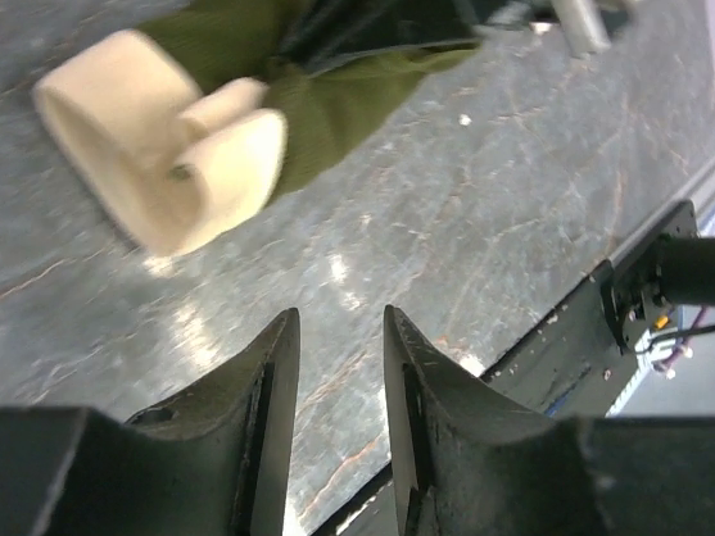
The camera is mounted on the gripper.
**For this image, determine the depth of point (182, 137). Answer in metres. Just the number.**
0.154

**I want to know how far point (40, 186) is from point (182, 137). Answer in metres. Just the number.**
0.052

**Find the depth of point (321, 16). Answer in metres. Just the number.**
0.175

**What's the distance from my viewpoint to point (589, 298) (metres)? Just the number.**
0.399

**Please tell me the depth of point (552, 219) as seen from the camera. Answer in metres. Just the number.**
0.363

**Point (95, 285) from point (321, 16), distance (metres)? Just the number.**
0.124

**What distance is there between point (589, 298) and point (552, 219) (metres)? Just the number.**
0.081

